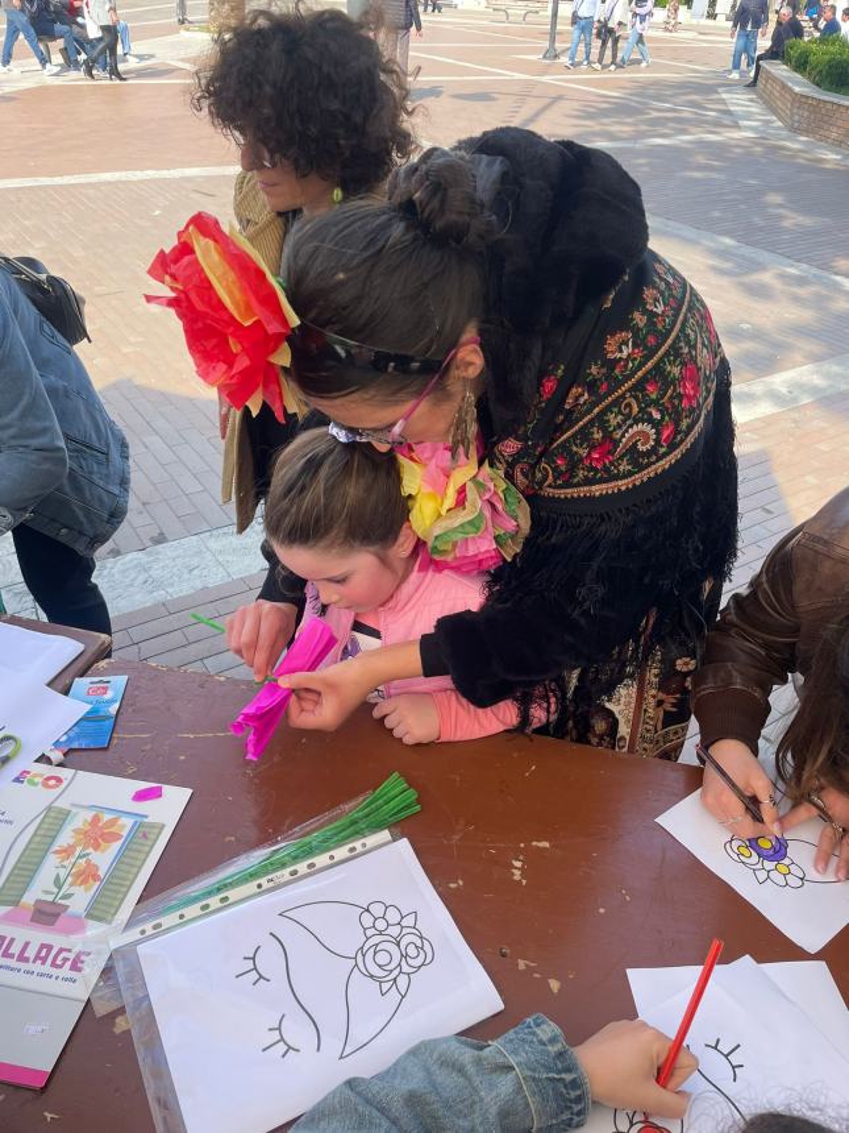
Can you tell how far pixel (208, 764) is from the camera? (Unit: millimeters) I'd say 1382 millimeters.
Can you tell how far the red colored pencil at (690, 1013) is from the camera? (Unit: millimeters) I'd say 1072 millimeters.
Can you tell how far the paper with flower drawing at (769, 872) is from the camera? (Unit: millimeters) I'd say 1291 millimeters.
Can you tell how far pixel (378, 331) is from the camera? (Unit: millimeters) I'd say 1201 millimeters.
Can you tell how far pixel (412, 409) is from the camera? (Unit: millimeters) I'd say 1286 millimeters.
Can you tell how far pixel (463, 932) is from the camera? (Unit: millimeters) I'd say 1201 millimeters.
